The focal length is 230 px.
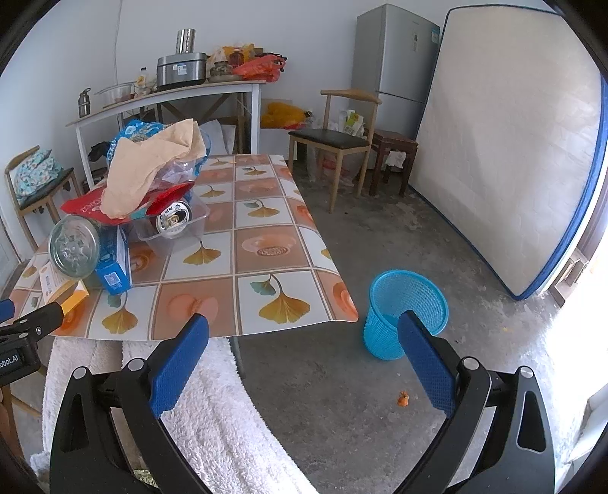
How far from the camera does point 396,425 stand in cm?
49.4

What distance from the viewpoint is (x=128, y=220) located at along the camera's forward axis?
0.210 m

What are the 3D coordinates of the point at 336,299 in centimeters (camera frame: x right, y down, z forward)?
(4.1, 5.6, 26.3)

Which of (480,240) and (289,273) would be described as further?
(480,240)

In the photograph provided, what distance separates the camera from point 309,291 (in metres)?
0.262

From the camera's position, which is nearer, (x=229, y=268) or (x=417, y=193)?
(x=229, y=268)

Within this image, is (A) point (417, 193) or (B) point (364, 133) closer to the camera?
(B) point (364, 133)

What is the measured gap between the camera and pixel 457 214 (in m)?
1.298

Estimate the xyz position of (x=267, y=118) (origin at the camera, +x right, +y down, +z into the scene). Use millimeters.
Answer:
(-309, -1220, 1899)

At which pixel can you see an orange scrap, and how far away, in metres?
(403,399), 0.547 metres

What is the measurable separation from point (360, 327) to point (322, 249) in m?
0.535

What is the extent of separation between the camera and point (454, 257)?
43.58 inches

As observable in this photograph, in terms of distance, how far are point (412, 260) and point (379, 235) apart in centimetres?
23.2

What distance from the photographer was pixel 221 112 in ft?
6.080

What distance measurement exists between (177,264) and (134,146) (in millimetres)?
187

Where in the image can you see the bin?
(403, 307)

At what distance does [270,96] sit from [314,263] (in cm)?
229.5

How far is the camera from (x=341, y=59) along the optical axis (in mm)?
1764

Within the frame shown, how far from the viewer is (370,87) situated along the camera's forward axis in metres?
1.594
